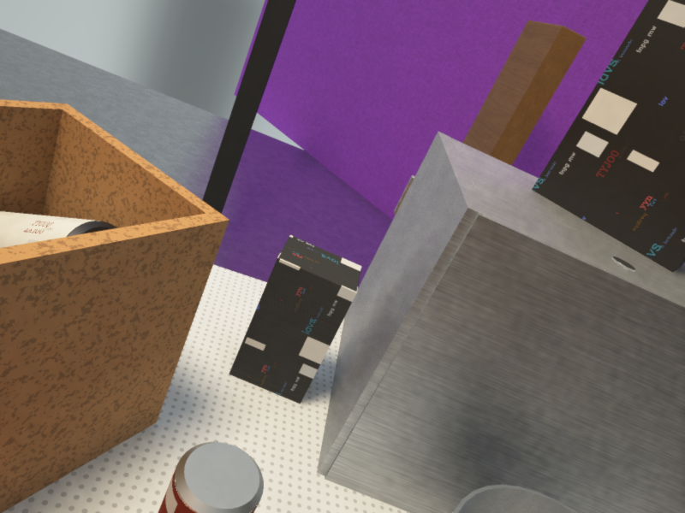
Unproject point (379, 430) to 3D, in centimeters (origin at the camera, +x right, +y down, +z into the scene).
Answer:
(3.4, 15.9, 47.7)

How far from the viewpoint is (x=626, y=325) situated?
411 millimetres

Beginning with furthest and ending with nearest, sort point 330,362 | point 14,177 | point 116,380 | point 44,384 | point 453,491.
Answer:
point 330,362 → point 453,491 → point 14,177 → point 116,380 → point 44,384

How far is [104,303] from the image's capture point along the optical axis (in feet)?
1.087

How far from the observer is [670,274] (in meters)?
0.488

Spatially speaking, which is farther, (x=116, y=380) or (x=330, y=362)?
(x=330, y=362)

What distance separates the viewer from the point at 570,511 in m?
0.435

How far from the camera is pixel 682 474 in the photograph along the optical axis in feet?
1.524

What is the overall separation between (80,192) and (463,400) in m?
0.378

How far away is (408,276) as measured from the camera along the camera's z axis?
1.579 ft

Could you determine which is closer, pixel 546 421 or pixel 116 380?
pixel 116 380

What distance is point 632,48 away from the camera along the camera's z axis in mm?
507

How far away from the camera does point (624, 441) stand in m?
0.456

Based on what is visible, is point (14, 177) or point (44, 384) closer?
point (44, 384)

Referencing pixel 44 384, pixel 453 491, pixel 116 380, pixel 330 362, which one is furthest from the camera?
pixel 330 362

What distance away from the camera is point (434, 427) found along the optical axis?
0.469 m

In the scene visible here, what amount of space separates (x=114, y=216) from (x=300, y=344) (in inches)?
8.81

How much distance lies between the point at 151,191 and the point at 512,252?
11.13 inches

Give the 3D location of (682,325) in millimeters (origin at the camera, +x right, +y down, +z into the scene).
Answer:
(264, 54, 406)

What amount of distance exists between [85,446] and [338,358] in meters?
0.330

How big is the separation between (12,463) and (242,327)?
1.087 feet

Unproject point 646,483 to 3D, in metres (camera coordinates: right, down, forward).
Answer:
(0.275, 0.205, 0.472)

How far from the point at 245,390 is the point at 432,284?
263 millimetres
